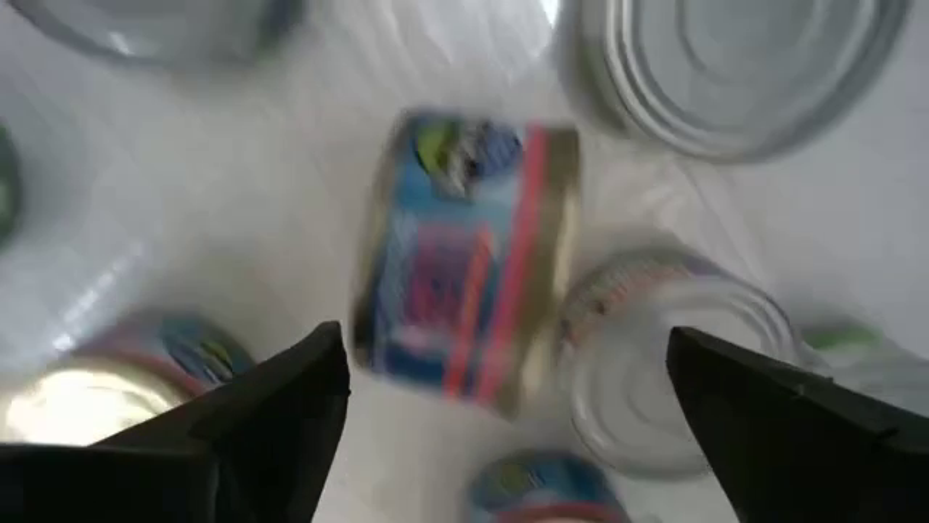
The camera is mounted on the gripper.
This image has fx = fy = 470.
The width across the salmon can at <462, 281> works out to 4.5cm.
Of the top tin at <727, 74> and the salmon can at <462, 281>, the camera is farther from the top tin.
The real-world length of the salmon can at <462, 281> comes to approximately 6.7cm.
